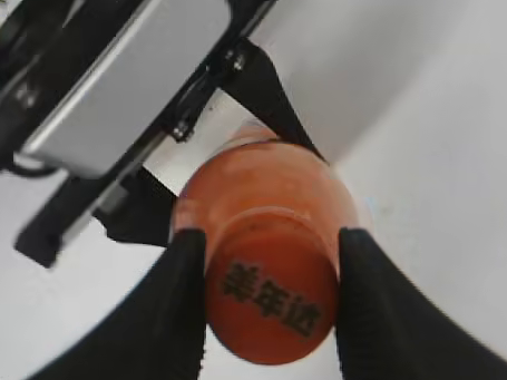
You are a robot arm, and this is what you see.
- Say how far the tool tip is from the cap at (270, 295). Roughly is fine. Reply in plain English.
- I'd put it at 9 millimetres.
